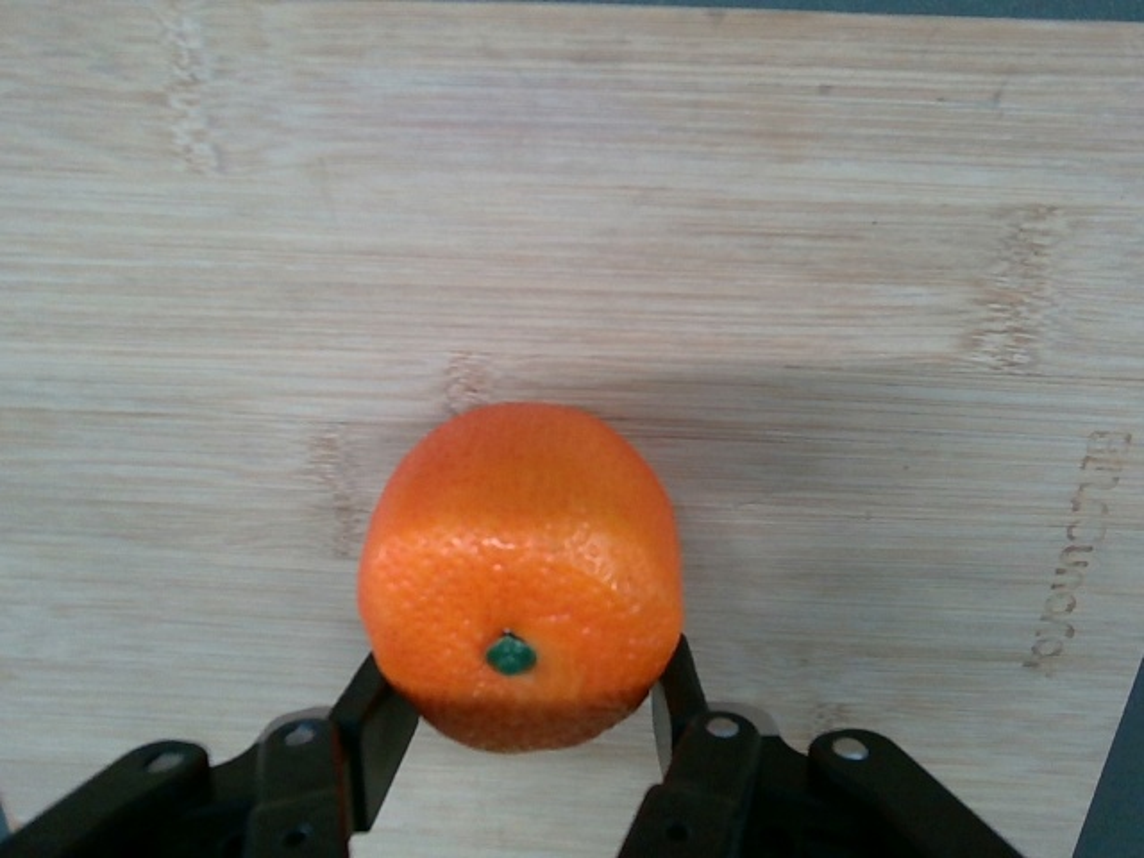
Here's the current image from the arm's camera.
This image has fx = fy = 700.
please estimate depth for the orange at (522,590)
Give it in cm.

12.1 centimeters

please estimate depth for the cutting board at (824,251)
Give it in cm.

15.2 centimeters

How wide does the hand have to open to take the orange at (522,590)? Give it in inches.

2.4 inches

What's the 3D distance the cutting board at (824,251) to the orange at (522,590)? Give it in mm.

98 millimeters

